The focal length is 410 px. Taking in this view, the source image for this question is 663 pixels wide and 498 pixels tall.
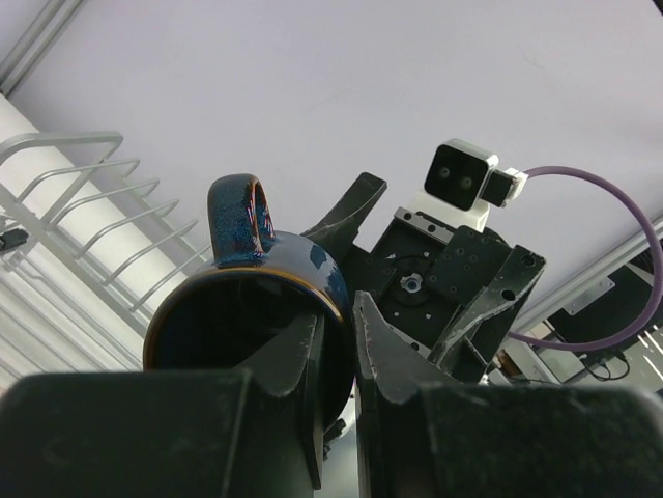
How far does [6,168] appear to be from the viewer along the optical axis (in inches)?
23.87

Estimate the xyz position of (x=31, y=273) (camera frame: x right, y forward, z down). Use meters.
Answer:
(-0.388, 0.508, 0.030)

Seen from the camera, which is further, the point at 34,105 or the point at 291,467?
the point at 34,105

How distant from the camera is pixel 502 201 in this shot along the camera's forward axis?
0.294 m

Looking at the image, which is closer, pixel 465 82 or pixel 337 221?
pixel 337 221

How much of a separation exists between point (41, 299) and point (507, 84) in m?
0.788

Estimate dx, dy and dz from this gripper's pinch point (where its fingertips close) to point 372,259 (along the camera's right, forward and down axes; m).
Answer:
(0.024, 0.138, -0.012)

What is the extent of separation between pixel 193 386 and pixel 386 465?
4.0cm

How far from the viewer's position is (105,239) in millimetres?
675

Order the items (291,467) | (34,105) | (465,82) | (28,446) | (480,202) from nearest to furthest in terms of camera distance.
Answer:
(28,446)
(291,467)
(480,202)
(465,82)
(34,105)

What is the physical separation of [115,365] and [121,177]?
0.248 metres

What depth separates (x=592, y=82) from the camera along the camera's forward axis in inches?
27.73

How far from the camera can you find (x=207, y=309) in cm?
14.6

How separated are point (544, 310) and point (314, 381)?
86.4cm

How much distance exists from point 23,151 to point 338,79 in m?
0.543

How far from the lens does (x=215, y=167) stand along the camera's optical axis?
30.94 inches

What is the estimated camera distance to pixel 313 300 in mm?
119

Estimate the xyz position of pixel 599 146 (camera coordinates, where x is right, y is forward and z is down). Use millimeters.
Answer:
(482, 735, -189)

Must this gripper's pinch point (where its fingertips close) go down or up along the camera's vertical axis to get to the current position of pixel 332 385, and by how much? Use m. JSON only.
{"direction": "down", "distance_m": 0.023}

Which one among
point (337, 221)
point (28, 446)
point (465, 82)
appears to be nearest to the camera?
point (28, 446)

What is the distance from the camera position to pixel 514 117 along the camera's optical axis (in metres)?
0.729

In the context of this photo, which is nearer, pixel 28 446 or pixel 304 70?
pixel 28 446

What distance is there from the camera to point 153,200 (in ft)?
2.663

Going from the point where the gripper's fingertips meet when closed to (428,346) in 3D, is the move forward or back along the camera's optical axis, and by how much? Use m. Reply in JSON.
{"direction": "forward", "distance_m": 0.118}

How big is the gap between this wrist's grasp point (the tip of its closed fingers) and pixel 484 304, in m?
0.108

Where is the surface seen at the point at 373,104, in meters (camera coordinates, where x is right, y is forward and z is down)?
(0.067, 0.736, -0.265)

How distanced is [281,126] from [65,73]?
41.7 cm
